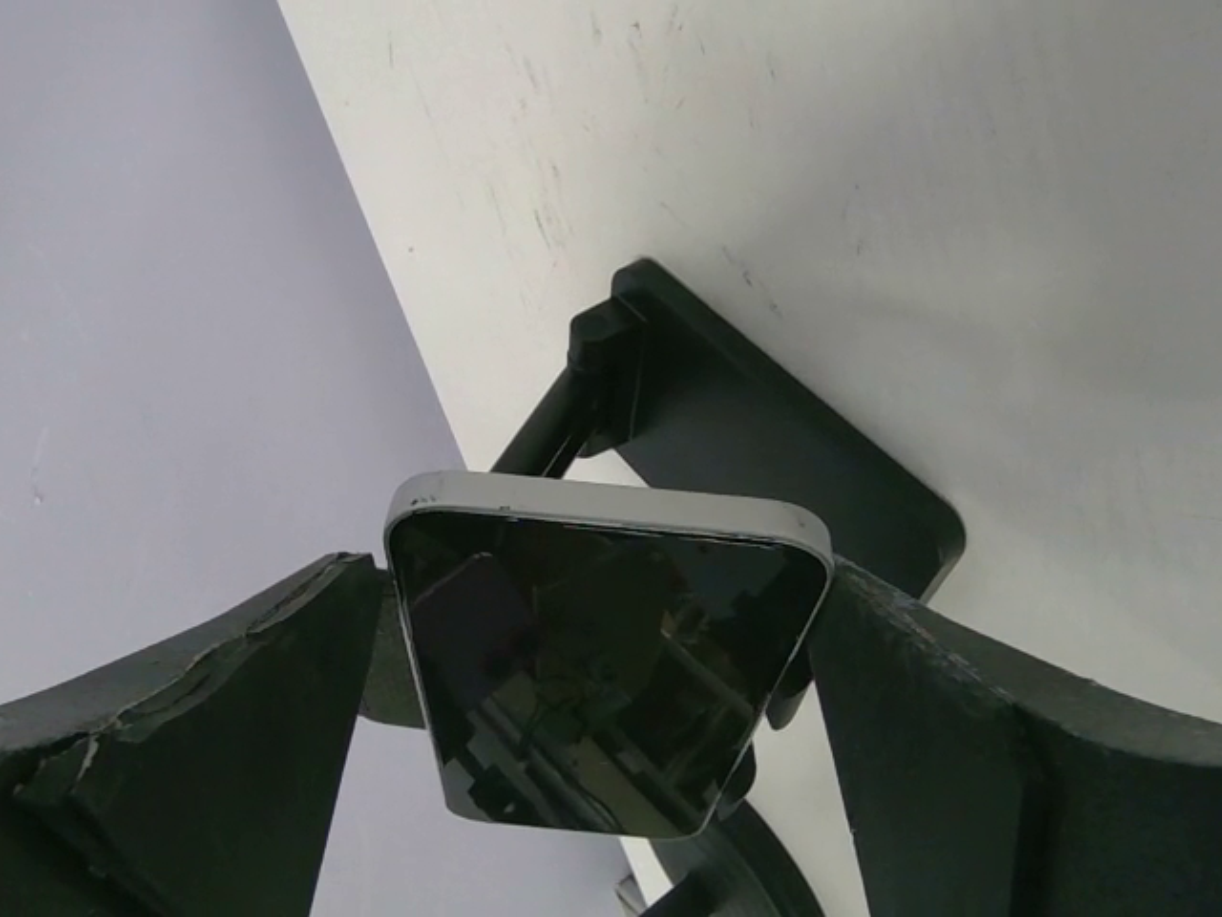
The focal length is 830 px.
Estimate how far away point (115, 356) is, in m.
0.391
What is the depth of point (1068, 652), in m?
0.165
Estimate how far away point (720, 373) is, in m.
0.209
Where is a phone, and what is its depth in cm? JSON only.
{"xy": [610, 606], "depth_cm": 13.6}
